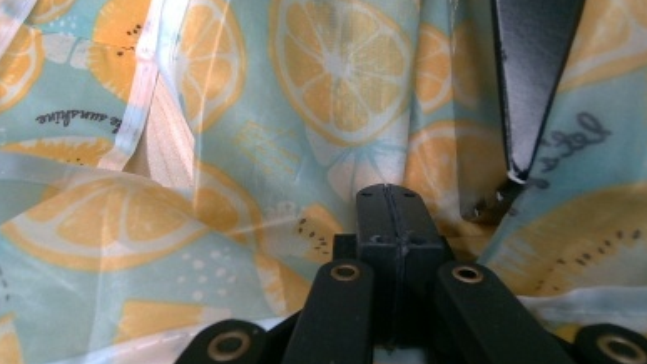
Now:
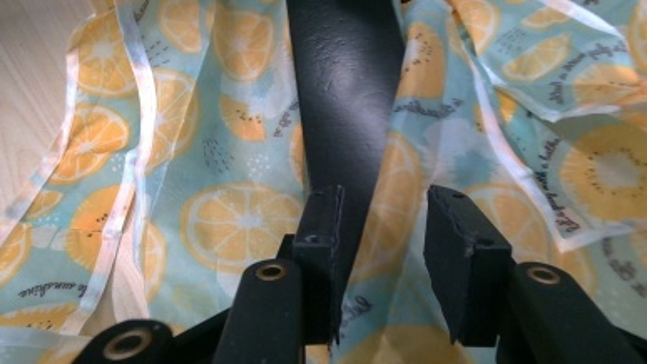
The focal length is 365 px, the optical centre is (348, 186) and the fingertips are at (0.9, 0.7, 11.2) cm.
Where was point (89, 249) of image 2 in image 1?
[121, 72]
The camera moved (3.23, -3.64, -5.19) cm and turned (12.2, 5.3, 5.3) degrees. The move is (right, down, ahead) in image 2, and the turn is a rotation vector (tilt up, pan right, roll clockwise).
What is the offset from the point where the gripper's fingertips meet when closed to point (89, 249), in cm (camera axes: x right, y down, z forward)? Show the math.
Same point in image 1: (121, 72)
Lens distortion: small
Corrected for the turn = (121, 72) rotated by (-12.2, -5.3, -5.3) degrees = (75, 172)
Parallax in y = 172 - 249 = -77 px
Pixels from centre = 172 - 186 = -14 px
Depth = (focal length * move down - pixels from centre * move ahead) / parallax = (365 * (-3.64) - (-14) * (-5.19)) / (-77) = (-1328.6 - 72.66) / (-77) = -1401.26 / (-77) = 18.2 cm
Right of the camera ≈ -13.1 cm
Down from the camera ≈ 3.2 cm
From the fingertips = (right, down, depth) - fingertips = (-13.1, 3.2, 18.2) - (0.9, 0.7, 11.2) = (-14.0, 2.5, 7.0) cm
Between the fingers? no
